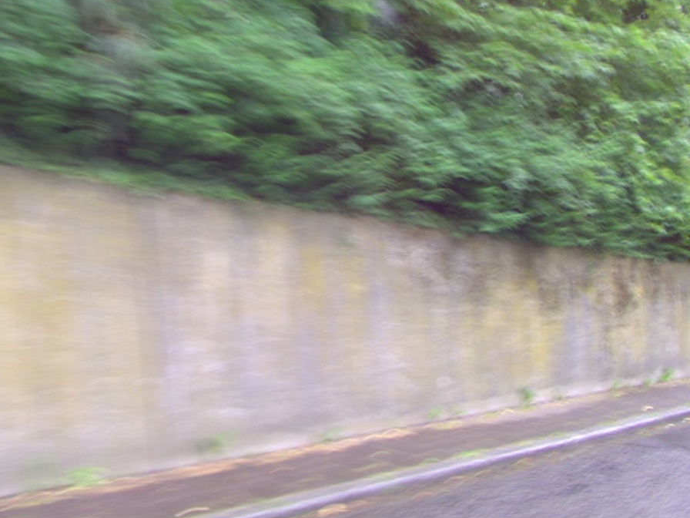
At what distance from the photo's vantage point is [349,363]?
24.9ft

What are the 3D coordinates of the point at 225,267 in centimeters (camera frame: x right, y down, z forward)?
(-103, 6, 648)

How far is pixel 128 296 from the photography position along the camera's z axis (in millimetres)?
5715

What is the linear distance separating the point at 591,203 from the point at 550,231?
1.41 meters

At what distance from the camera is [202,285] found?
6.27 m

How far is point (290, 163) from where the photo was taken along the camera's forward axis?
6907mm

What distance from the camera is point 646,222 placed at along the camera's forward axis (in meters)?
12.4

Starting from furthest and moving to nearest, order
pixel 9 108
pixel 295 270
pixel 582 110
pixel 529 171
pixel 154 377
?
pixel 582 110 → pixel 529 171 → pixel 295 270 → pixel 154 377 → pixel 9 108

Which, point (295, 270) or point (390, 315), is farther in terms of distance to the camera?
point (390, 315)

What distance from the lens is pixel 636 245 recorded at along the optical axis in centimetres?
1256

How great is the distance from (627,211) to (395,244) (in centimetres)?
507

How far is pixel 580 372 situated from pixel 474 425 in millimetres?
3168

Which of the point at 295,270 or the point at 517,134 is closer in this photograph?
the point at 295,270

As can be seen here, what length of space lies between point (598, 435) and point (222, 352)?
4.36 metres

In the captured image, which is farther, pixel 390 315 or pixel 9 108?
pixel 390 315

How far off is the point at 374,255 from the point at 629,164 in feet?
15.3

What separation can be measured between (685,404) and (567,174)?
131 inches

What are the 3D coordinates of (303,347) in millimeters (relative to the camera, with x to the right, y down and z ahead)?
(-396, 784, 7099)

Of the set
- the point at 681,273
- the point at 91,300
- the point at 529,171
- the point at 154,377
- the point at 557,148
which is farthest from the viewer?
the point at 681,273

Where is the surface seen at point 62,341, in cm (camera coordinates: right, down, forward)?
(-203, 57, 526)

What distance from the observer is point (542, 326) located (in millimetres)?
10319

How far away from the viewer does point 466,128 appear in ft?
28.5

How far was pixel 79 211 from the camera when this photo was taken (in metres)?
5.43
